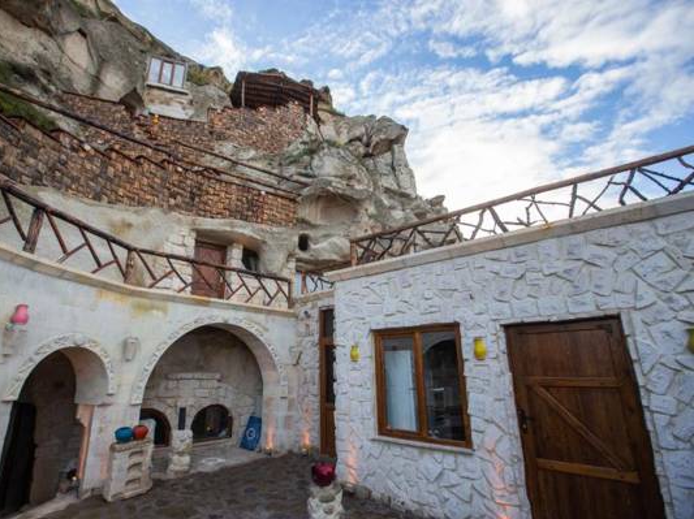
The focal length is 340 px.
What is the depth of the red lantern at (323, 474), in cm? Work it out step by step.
Edges: (323, 461), (323, 487)
Actual size ≈ 25.8 cm
Size in the image = 487 - 461 = 26 px
Depth = focal length * actual size / size in the image = 340 * 25.8 / 26 = 337.4 cm
